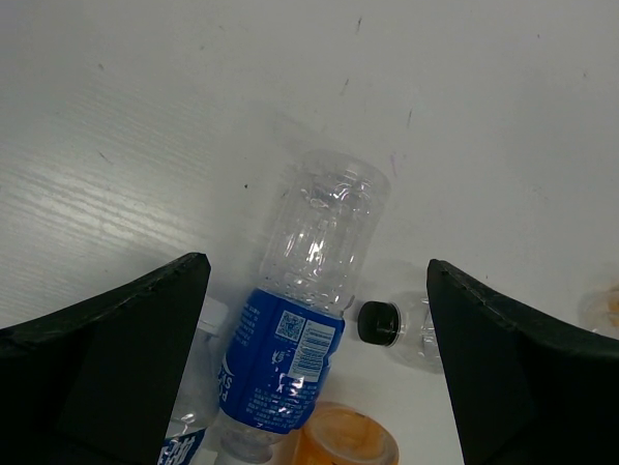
(1) Pulling the white cap at 214,312 toward the side edge of the photo it's farthest from: left or right?
[A] right [B] left
Solution: A
(2) To guard the white cap at 214,312 against a sideways collision with the orange bottle at 339,436, on which side of the white cap at 214,312 should a bumper go, left or right?
[A] left [B] right
Solution: B
